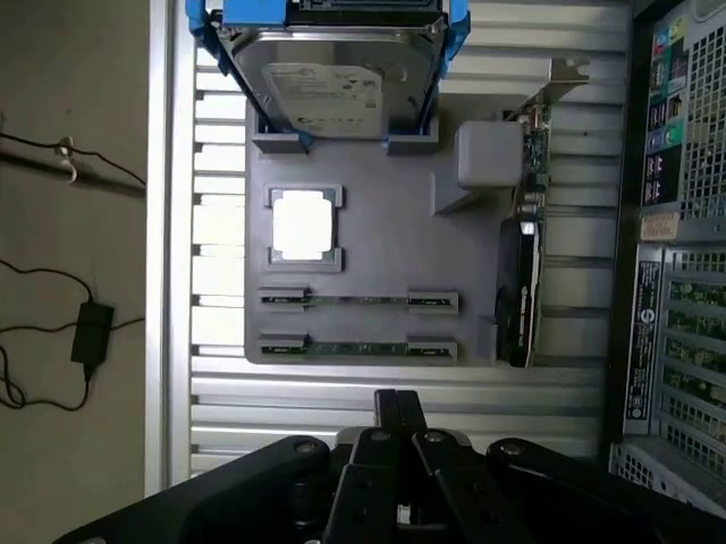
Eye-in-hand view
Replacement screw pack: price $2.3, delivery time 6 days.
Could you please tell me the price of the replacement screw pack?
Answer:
$2.3
Let me know how far beyond the slatted table seen at x=285, y=387 the point at x=106, y=206 sits along the viewing direction.
Answer:
844mm
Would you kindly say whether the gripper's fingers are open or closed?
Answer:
Closed
please estimate depth for the grey tray seen at x=386, y=237
Answer:
337mm
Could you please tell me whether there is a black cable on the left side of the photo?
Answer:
Yes, there is.
How far back from the lens is the ram seen at x=357, y=346?
Answer:
342mm
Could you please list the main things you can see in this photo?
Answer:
Hard drive, processor chip, two memory sticks, expansion card, grey tray, slatted metal table, computer case, black power adapter, cables, gripper
Please report the distance between the lens and the point at x=208, y=47.
Answer:
199mm
